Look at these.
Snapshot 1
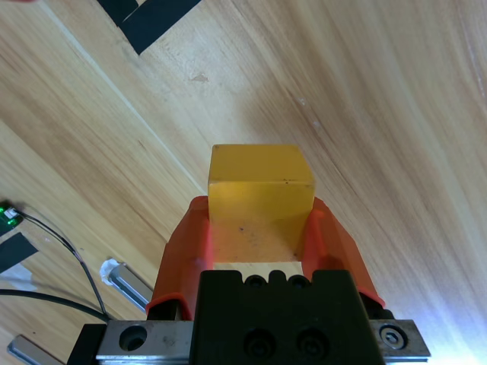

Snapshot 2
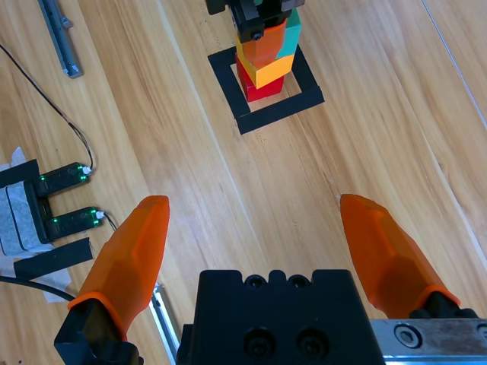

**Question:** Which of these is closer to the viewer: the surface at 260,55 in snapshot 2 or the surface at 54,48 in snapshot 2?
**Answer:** the surface at 260,55 in snapshot 2

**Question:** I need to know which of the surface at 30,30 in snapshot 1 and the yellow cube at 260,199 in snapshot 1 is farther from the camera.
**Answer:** the surface at 30,30 in snapshot 1

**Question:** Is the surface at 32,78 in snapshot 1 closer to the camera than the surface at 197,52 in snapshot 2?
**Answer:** yes

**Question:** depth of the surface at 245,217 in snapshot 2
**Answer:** about 32.8 centimeters

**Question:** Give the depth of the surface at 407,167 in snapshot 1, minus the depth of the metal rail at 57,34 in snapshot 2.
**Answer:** -12.0 centimeters

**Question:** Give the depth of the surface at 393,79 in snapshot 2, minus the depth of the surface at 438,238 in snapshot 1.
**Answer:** 9.2 centimeters

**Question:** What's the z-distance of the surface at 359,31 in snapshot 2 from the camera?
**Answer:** about 34.3 centimeters

